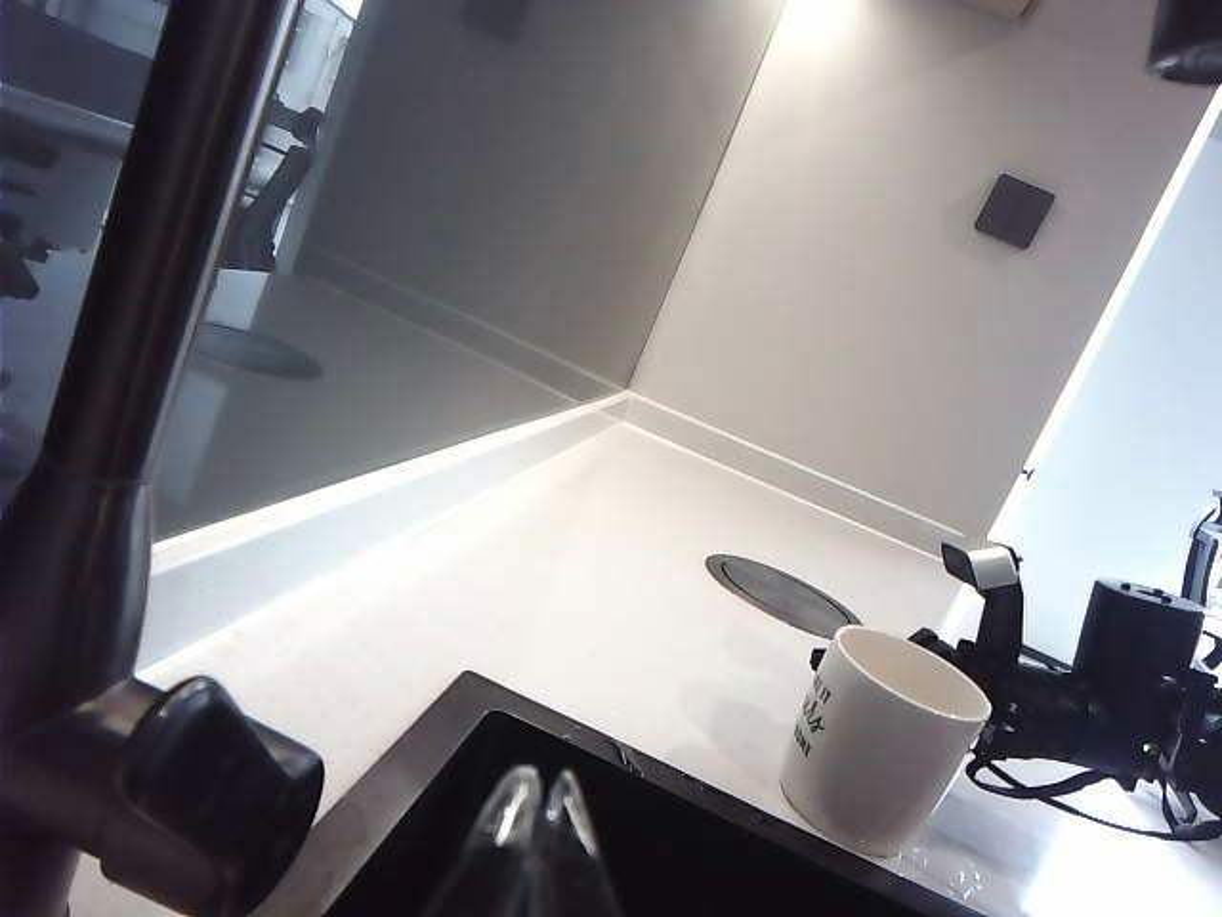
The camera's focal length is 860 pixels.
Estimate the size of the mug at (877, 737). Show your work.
True span ≈ 12.1 cm
Edges: (824, 832), (926, 650)
Apparent span = sqrt((926 - 824)^2 + (832 - 650)^2) = 209 px
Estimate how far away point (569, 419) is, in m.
1.033
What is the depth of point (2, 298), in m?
0.265
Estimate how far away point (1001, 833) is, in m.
0.538
